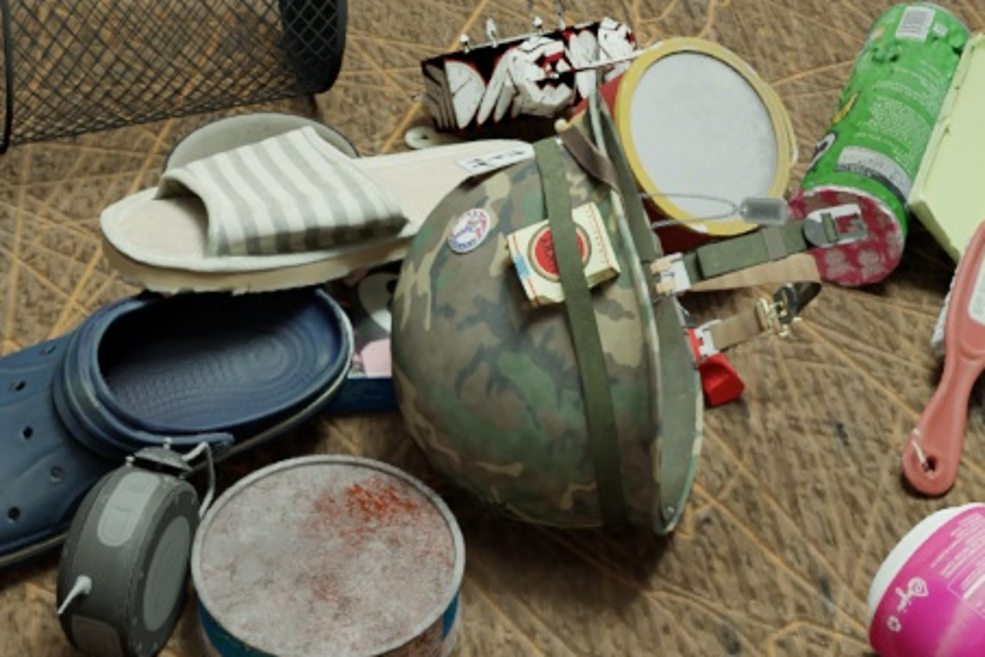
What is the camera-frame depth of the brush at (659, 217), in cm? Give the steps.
Edges: (417, 124), (709, 241)
Actual size parallel to the image plane ≈ 19.4 cm
Size in the image = sqrt((709 - 417)^2 + (241 - 124)^2) = 315 px
Focal length ≈ 2000 px
Depth = focal length * actual size / size in the image = 2000 * 19.4 / 315 = 123.2 cm
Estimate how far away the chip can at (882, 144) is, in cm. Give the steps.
Edges: (919, 1), (832, 284)
Actual size parallel to the image plane ≈ 18.3 cm
Size in the image = sqrt((919 - 832)^2 + (284 - 1)^2) = 296 px
Depth = focal length * actual size / size in the image = 2000 * 18.3 / 296 = 123.6 cm
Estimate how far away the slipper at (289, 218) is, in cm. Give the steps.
Edges: (121, 272), (532, 145)
Actual size parallel to the image plane ≈ 23.3 cm
Size in the image = sqrt((532 - 121)^2 + (272 - 145)^2) = 430 px
Depth = focal length * actual size / size in the image = 2000 * 23.3 / 430 = 108.4 cm
